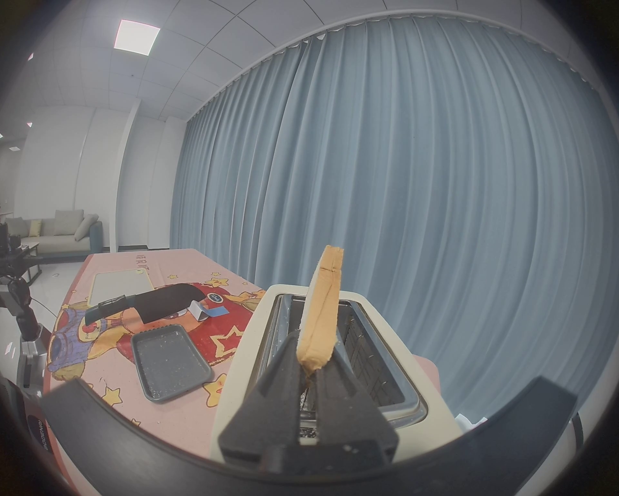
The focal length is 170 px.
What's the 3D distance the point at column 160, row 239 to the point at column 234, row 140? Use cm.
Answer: It's about 286.5 centimetres.
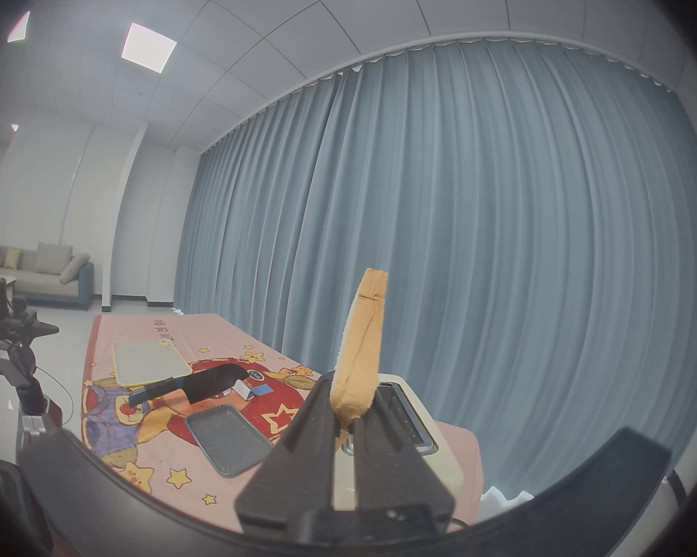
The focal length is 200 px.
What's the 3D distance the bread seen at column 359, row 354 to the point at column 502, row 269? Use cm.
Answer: It's about 95.2 centimetres.
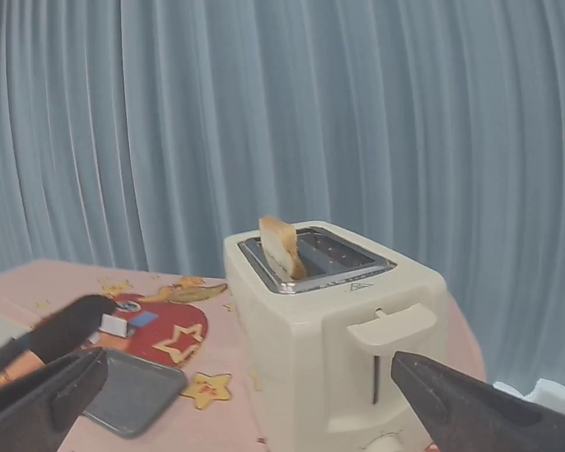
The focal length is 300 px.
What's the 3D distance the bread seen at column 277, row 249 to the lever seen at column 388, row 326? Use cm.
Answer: It's about 10.9 centimetres.
